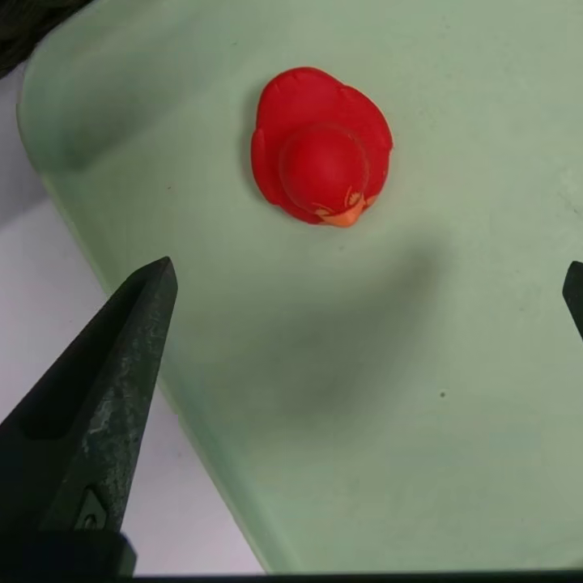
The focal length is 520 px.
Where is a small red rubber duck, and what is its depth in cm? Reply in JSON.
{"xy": [321, 140], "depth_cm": 15.4}
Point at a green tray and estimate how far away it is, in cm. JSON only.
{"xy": [382, 387], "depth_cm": 19.4}
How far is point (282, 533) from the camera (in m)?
0.20
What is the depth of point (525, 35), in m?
0.18
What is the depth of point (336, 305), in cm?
19.4
